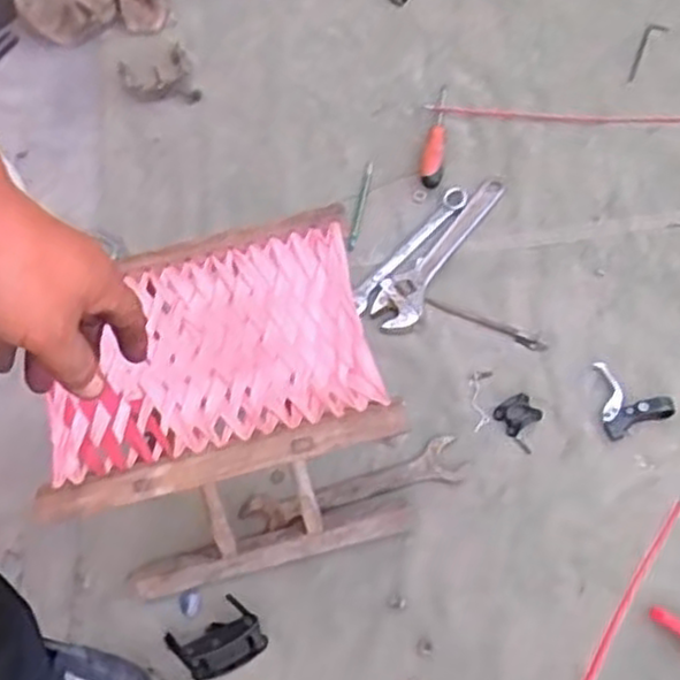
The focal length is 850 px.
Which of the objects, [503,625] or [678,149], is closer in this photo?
[503,625]

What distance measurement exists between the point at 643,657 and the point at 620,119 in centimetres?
66.5

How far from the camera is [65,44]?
135.9cm

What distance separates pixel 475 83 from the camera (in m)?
1.185

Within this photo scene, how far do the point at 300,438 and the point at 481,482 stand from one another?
1.098ft

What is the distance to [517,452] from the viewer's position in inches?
39.01

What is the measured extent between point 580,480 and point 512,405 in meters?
0.115

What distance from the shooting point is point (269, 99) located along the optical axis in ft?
4.252

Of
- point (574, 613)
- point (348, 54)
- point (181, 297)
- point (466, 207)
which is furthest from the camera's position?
point (348, 54)

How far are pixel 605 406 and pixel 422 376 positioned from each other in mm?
216

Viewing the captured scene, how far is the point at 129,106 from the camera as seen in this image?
50.61 inches

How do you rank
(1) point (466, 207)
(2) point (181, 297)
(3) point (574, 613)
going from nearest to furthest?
(2) point (181, 297)
(3) point (574, 613)
(1) point (466, 207)

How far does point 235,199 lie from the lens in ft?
3.995

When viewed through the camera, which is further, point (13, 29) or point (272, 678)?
point (13, 29)

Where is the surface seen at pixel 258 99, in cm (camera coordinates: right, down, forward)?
(-12.4, -36.6, 129.7)

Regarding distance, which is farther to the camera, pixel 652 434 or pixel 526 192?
pixel 526 192

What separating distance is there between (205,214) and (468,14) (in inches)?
18.65

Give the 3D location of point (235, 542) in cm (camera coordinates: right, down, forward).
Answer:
(-11.6, 22.4, 94.9)

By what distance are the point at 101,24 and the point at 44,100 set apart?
0.169 meters

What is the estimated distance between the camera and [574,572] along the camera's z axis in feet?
3.009

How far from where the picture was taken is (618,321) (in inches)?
40.81

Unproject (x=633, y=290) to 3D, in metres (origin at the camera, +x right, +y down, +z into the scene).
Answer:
(0.364, -0.061, 1.054)

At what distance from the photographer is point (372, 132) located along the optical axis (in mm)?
1205
